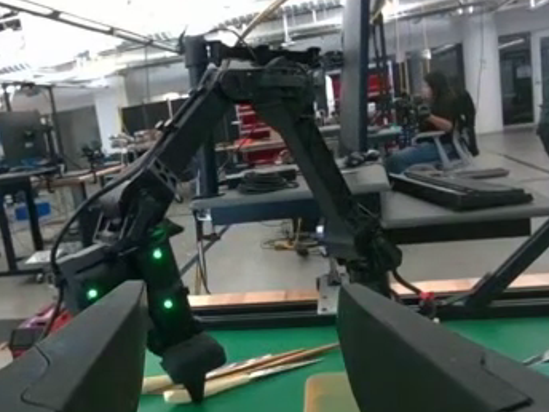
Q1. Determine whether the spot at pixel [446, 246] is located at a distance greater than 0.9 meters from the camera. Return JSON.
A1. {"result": true}

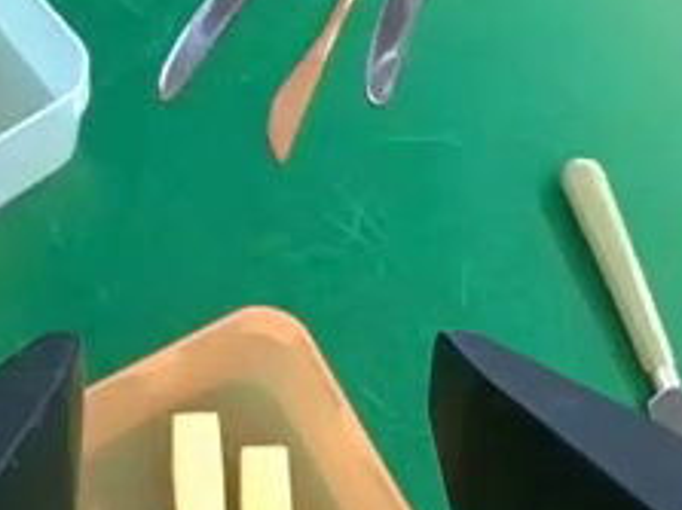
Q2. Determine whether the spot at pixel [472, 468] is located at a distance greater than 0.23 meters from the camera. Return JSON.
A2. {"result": false}

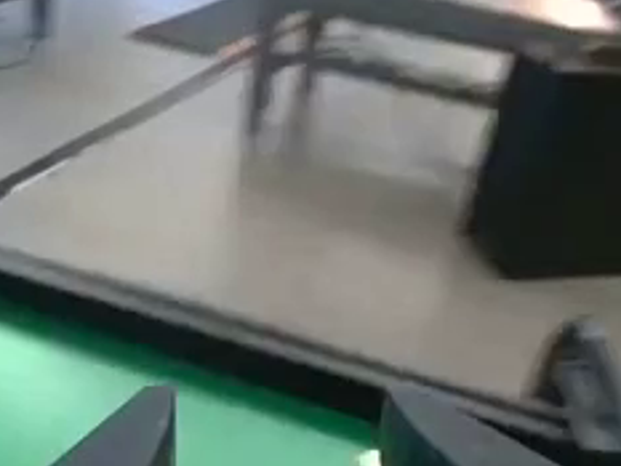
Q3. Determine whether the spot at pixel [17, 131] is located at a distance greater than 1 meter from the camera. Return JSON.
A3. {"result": true}

